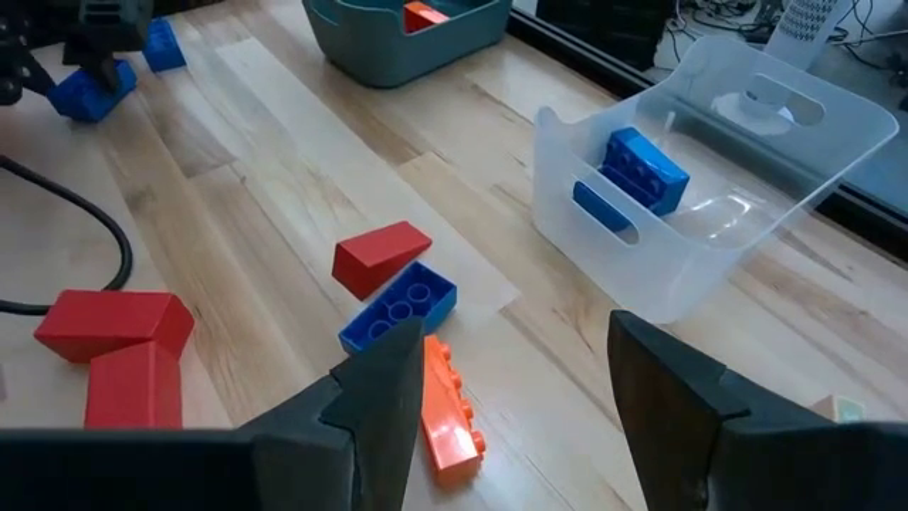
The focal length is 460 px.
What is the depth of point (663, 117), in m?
0.375
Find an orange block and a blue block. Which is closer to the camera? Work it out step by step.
Orange block: pixel (447, 405), depth ≈ 21.2 cm
Blue block: pixel (400, 304), depth ≈ 25.8 cm
Comparison: 21.2 < 25.8
Closer to the camera: orange block
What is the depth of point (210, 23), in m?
0.508
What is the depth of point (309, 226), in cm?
32.1
